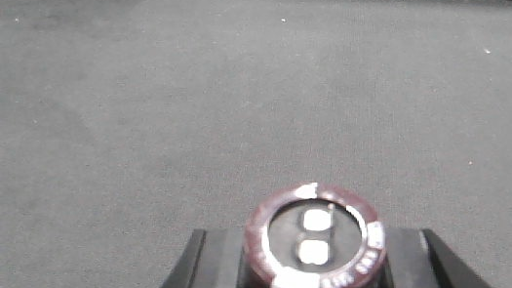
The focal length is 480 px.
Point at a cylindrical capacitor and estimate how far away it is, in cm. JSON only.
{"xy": [315, 244], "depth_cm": 10.0}
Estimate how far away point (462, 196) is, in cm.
47.2
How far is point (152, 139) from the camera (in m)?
0.53
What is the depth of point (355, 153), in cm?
51.8
